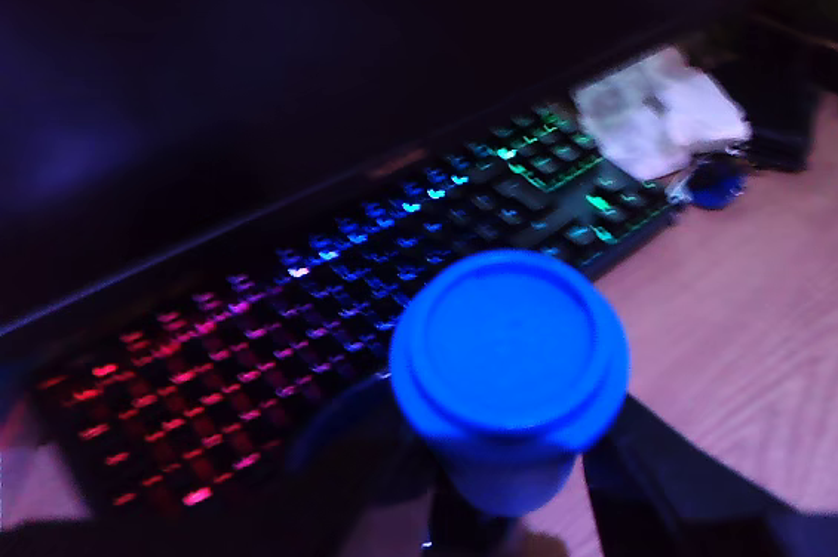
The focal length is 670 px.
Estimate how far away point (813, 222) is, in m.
0.44
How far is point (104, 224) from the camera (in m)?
0.24
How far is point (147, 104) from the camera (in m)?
0.23
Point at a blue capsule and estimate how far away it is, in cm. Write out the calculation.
Position in the image: (507, 374)
Edges: (425, 288), (587, 449)
Span in pixels = sqrt((587 - 425)**2 + (449 - 288)**2) = 228 px
Physical span ~ 3.4 cm
Depth = focal length * physical span / span in pixels = 670 * 3.4 / 228 = 10.0 cm
